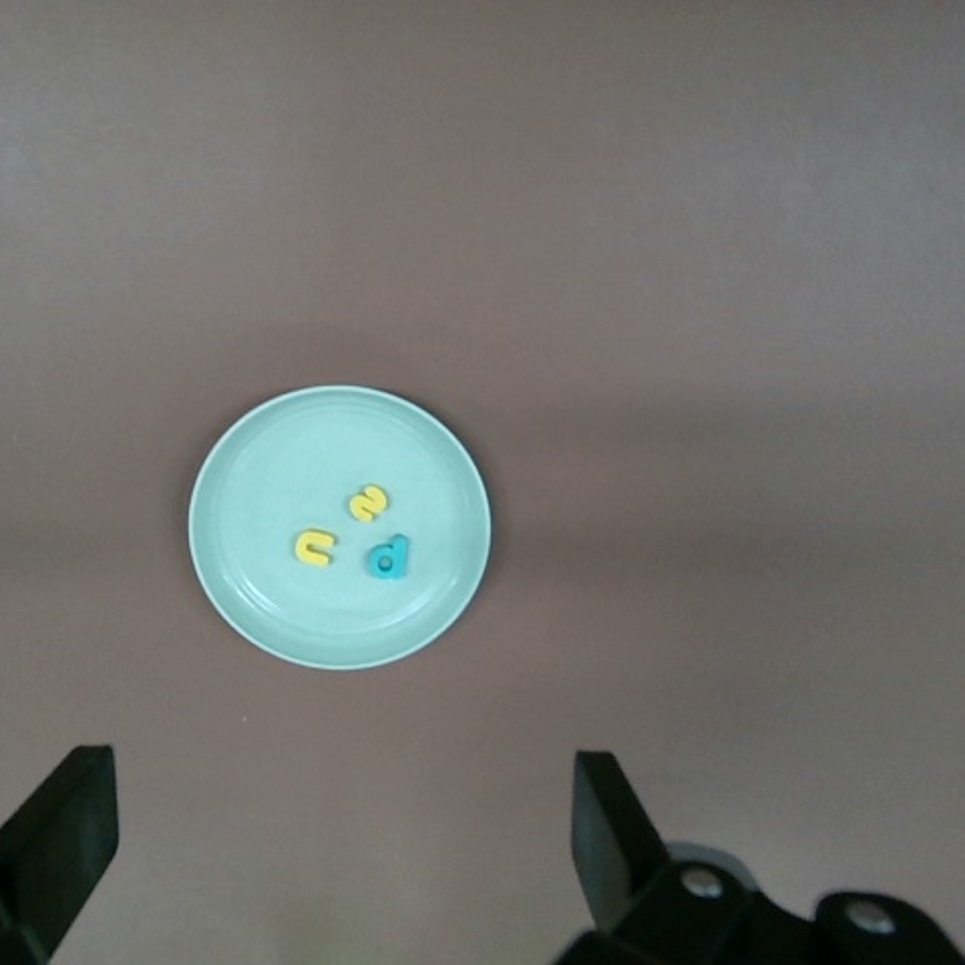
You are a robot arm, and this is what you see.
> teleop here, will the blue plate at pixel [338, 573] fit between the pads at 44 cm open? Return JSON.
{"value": true}
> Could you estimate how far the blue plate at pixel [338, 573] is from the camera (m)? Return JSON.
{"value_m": 0.545}
